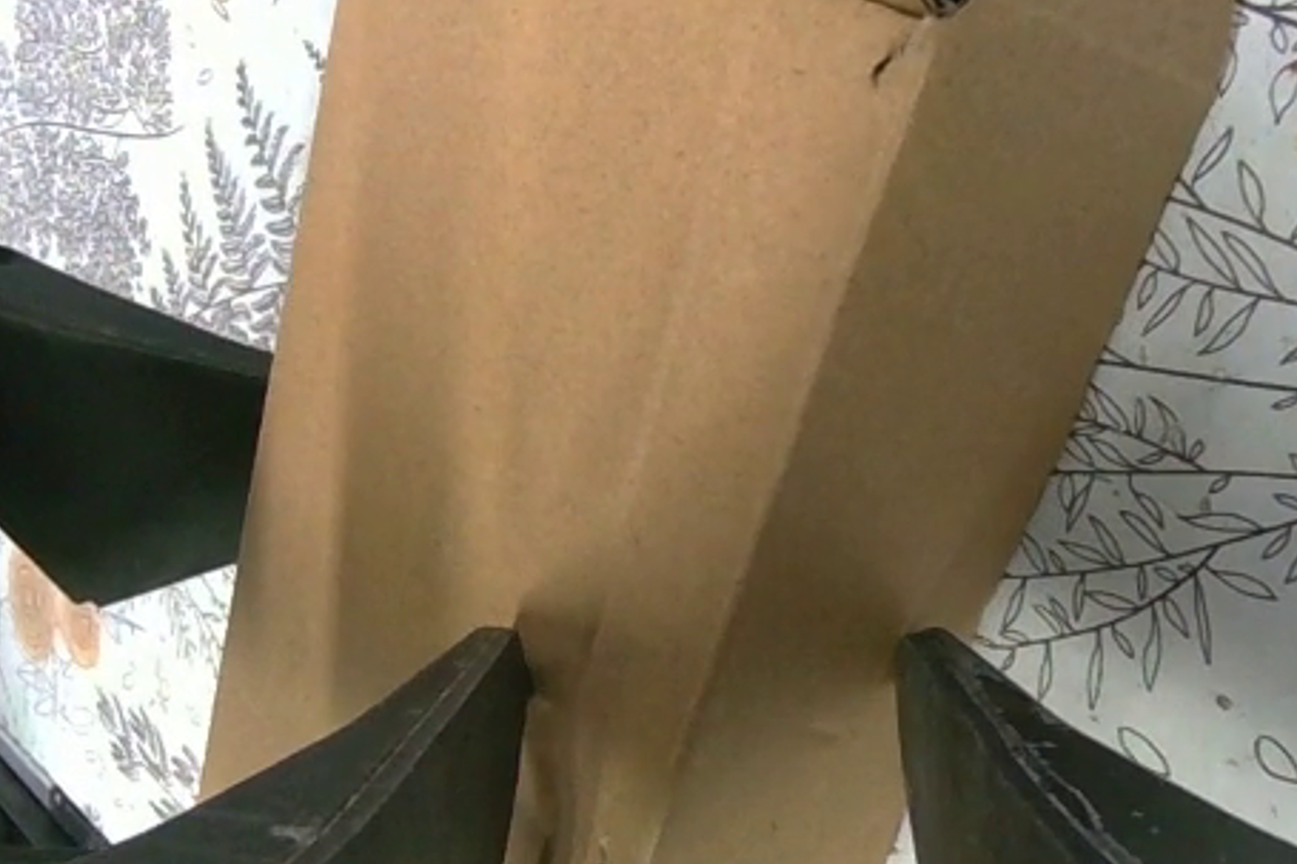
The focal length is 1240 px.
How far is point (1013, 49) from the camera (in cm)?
11.3
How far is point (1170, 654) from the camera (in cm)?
14.4
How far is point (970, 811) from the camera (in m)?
0.108
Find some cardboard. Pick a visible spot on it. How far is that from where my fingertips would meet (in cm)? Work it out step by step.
Where the fingertips would meet: pixel (709, 659), depth ≈ 14.9 cm
Cardboard: pixel (751, 149), depth ≈ 11.8 cm
Forward = object depth - fingertip depth = 11.8 - 14.9 = -3.1 cm
Right of the fingertips ≈ 0.4 cm
Down from the fingertips ≈ -5.3 cm
Distance = sqrt(forward^2 + right^2 + down^2) = sqrt((-3.1)^2 + 0.4^2 + (-5.3)^2) = 6.2 cm
